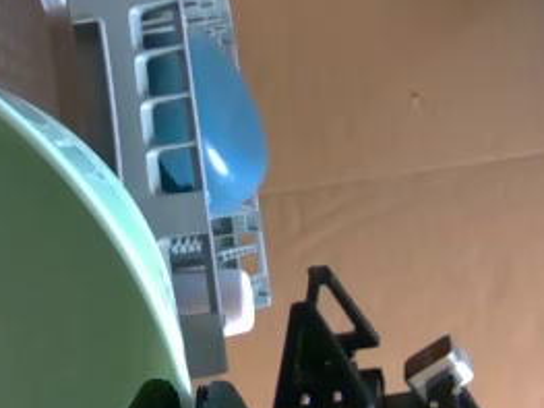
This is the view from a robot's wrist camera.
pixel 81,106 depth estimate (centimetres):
52.9
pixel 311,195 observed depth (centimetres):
108.8
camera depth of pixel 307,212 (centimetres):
108.7
